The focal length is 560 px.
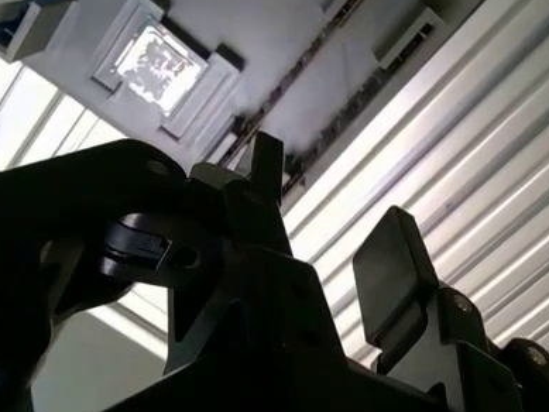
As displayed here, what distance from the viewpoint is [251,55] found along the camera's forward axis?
0.297 meters

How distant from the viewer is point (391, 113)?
0.312 meters

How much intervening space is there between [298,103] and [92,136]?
0.401 ft

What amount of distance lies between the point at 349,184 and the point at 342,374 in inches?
10.35

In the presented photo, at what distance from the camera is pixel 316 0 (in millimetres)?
282

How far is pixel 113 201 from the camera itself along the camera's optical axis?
96 millimetres

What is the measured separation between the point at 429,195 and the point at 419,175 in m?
0.015

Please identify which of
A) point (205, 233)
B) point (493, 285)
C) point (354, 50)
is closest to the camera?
point (205, 233)

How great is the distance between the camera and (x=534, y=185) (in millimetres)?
326

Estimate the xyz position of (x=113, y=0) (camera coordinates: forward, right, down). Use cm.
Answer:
(28.9, -8.1, -10.4)

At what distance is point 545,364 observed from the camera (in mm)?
107

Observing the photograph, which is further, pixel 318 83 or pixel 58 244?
pixel 318 83

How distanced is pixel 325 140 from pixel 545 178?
135mm

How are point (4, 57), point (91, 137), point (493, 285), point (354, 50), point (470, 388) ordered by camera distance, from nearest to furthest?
point (470, 388)
point (4, 57)
point (354, 50)
point (91, 137)
point (493, 285)

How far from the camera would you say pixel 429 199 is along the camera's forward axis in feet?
1.097

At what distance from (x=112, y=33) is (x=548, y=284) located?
304mm

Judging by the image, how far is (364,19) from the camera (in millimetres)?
284

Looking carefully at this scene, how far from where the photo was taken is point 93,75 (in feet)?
0.980

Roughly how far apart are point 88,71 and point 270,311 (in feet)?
0.817

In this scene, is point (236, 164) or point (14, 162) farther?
point (14, 162)

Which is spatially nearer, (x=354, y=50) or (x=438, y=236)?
(x=354, y=50)

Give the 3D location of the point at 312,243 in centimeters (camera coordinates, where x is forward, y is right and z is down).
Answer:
(35.3, 2.4, 2.4)

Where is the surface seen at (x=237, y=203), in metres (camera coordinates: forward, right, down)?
(0.114, -0.007, 0.000)
